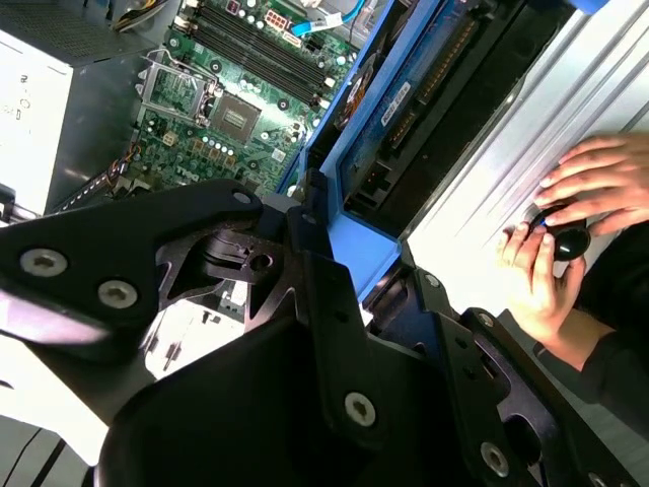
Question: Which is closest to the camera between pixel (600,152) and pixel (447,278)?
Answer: pixel (600,152)

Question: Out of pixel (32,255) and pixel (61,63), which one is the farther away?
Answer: pixel (61,63)

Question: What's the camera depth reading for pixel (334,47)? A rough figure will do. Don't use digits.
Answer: fifteen inches

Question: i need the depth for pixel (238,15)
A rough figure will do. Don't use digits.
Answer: fourteen inches

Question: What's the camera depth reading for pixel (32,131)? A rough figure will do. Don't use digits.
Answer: eleven inches

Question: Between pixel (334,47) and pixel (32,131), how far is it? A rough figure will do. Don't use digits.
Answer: ten inches

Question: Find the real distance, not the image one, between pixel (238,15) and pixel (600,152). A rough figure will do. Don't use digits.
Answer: fifteen inches

